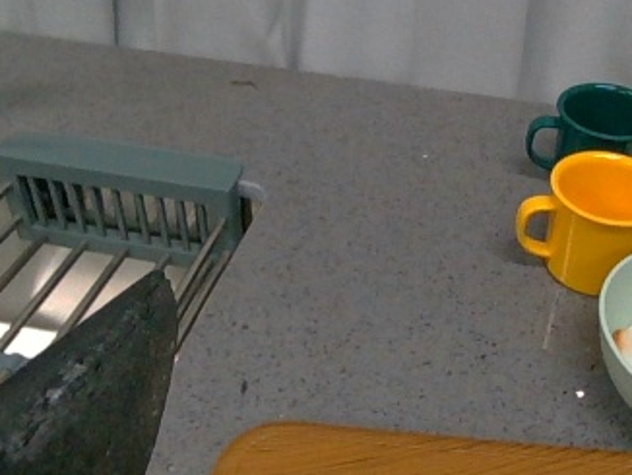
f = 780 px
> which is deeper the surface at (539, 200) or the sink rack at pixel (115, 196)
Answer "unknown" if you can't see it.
The sink rack at pixel (115, 196), by depth.
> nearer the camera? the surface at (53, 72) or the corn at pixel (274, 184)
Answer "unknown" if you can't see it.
unknown
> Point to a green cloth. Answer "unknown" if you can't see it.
unknown
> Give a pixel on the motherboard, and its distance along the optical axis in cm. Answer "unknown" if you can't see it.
unknown
